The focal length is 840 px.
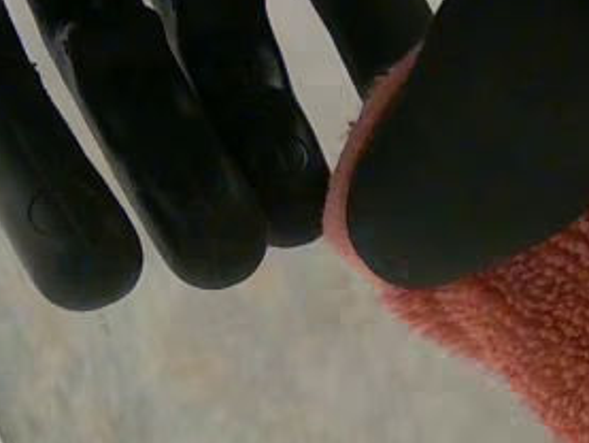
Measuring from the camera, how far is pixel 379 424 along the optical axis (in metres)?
0.690

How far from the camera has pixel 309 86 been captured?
2.477ft

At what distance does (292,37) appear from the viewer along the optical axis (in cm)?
76.1

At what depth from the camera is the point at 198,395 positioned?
707mm

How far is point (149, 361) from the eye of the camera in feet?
2.347

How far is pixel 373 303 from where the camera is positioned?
0.706 meters

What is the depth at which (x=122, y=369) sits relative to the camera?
0.717 metres

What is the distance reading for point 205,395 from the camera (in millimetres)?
707

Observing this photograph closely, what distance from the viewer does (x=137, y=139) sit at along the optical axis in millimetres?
134
